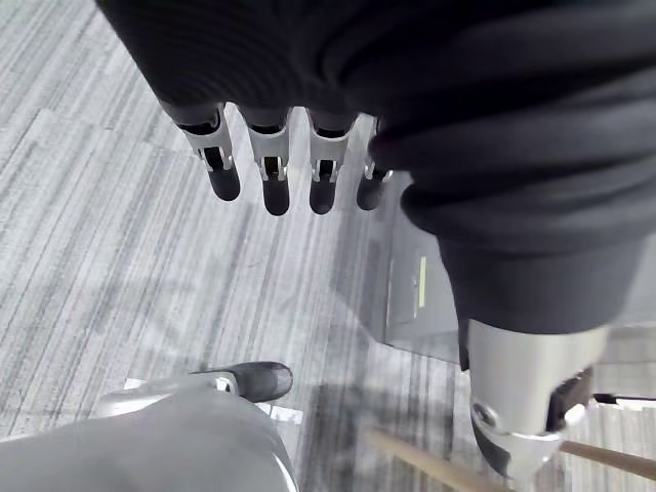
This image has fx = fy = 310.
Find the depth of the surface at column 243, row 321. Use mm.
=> ~574 mm
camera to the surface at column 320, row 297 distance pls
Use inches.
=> ~24.6 in
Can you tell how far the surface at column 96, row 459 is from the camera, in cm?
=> ~14.8 cm
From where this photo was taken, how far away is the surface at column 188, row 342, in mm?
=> ~542 mm
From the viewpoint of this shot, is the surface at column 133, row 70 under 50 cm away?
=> nope
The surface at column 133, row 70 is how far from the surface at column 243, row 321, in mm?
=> ~585 mm
